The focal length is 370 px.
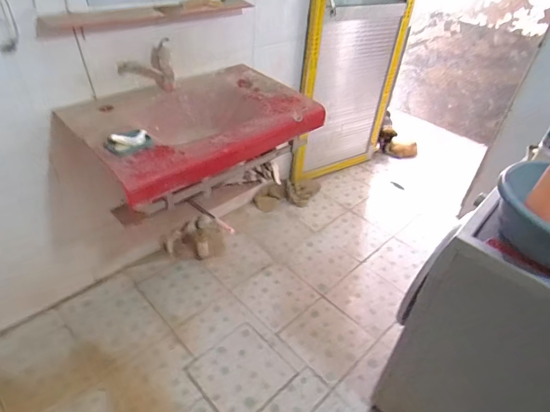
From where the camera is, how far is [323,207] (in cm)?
217.7

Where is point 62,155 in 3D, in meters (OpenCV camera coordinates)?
(-0.726, -0.172, 1.248)

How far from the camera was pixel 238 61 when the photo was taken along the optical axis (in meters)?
1.573

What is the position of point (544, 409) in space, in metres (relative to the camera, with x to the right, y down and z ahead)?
(0.634, 0.479, 0.862)

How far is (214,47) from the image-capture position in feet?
4.782

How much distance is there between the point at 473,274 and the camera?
32.37 inches

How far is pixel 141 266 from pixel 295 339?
753 mm

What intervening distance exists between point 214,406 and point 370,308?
75.8 centimetres

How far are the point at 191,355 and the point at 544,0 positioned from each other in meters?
2.714

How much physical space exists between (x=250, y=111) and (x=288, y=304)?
0.837m

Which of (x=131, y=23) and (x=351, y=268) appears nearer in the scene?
(x=131, y=23)

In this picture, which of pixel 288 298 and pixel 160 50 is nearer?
pixel 160 50

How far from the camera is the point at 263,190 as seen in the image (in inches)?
85.79

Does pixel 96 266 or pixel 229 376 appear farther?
pixel 96 266

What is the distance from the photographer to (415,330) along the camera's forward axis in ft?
3.475

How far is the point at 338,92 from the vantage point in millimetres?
2168

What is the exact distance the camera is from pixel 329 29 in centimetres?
199.3

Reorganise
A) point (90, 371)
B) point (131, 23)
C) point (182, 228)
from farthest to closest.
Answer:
1. point (182, 228)
2. point (90, 371)
3. point (131, 23)

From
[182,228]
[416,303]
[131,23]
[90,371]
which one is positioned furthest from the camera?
[182,228]

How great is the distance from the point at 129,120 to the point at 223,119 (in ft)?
1.130

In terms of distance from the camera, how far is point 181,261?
1.700 metres

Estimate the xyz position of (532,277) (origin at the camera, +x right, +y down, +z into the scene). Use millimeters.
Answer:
(494, 136, 702)

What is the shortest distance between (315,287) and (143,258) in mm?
802
